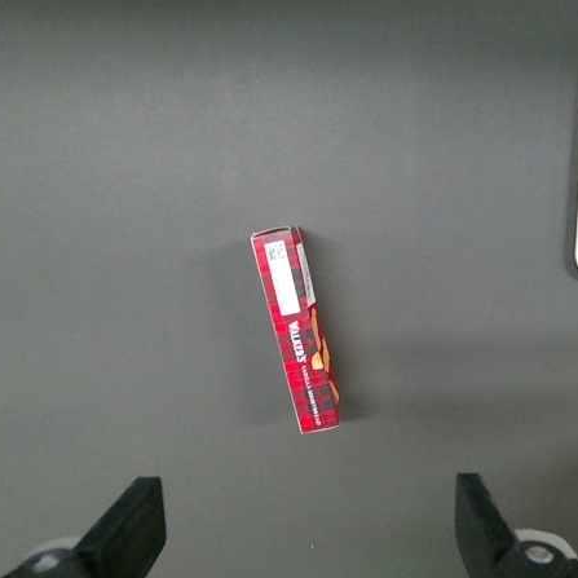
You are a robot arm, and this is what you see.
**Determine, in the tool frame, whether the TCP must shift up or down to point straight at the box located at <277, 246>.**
up

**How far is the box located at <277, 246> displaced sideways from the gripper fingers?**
left: 5 cm

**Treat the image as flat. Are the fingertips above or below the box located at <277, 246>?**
below

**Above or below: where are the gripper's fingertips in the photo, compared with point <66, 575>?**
above

